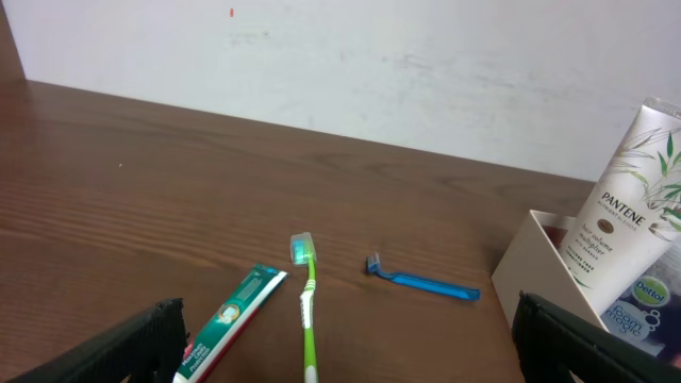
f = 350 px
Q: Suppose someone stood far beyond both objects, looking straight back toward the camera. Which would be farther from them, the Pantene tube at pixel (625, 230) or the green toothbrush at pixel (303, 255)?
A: the Pantene tube
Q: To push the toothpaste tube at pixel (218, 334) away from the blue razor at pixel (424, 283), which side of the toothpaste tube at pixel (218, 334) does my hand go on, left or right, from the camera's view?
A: right
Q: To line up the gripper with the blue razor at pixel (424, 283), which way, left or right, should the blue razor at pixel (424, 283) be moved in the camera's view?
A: left
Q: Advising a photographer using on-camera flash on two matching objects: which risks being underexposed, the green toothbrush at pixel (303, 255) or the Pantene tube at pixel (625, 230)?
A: the green toothbrush
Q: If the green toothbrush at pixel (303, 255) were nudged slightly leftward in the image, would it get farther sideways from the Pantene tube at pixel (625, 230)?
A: yes
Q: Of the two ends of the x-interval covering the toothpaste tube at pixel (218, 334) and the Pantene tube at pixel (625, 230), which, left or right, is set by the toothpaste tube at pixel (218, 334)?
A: left
